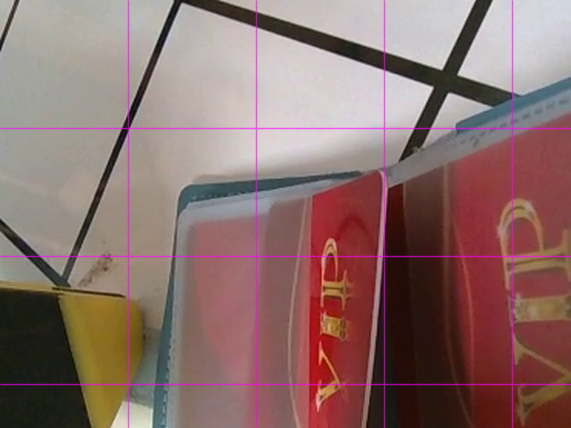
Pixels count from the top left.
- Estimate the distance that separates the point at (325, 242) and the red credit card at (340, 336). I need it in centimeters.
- Close to 2 cm.
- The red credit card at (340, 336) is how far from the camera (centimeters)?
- 10 cm.
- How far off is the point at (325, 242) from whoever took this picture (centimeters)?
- That's 11 cm.
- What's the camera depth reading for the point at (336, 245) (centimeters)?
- I'd estimate 11 cm.
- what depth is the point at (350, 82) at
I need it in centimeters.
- Somewhere near 15 cm.
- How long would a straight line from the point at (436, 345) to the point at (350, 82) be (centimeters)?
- The distance is about 7 cm.
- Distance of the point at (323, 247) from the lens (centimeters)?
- About 11 cm from the camera.
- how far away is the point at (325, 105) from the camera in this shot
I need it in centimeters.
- Its depth is about 15 cm.
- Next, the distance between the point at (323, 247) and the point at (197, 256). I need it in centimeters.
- Just about 5 cm.
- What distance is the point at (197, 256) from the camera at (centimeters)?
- Roughly 15 cm.
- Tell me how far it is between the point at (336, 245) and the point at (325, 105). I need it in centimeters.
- It's about 5 cm.
